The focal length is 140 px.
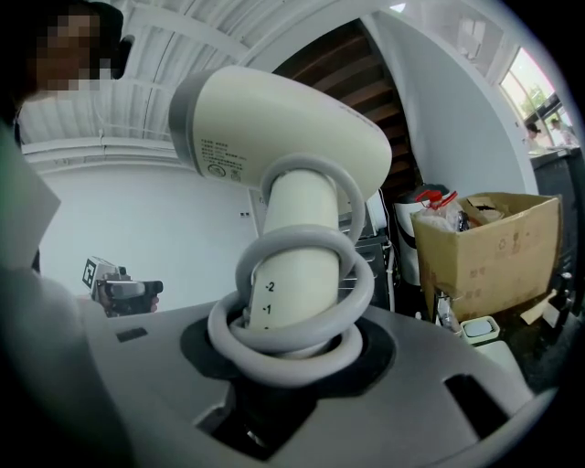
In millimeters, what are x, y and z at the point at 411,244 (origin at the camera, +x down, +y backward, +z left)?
(123, -940, -1030)

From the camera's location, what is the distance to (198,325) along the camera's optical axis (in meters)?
0.058

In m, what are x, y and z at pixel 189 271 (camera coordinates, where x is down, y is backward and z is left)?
(0.529, -1.508, 1.288)

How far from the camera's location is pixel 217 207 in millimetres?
1990

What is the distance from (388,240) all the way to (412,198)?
672mm

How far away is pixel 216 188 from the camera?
2036 mm

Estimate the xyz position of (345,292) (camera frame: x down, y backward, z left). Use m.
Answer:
(0.352, -0.711, -0.318)

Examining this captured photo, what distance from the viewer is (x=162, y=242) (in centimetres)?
131.4

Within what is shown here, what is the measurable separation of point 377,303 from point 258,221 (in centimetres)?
227.5

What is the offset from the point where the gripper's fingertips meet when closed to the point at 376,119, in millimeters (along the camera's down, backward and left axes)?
(-1256, -1004, -943)

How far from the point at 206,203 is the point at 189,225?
42.2cm

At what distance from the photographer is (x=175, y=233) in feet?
4.818

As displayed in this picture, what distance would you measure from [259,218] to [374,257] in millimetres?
2227

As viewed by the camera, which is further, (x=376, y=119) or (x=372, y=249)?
(x=376, y=119)

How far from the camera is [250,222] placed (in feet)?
7.907

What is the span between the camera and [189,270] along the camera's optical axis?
4.953 ft

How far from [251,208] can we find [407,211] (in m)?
2.301

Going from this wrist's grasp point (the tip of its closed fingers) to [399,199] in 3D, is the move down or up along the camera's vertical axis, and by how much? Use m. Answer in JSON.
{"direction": "up", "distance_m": 0.328}

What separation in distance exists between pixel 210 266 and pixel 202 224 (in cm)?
60.5

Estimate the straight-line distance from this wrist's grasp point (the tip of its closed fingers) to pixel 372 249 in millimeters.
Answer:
651

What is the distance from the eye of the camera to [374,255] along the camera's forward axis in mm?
609

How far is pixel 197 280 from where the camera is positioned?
155.5 centimetres

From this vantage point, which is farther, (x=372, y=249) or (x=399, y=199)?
(x=399, y=199)
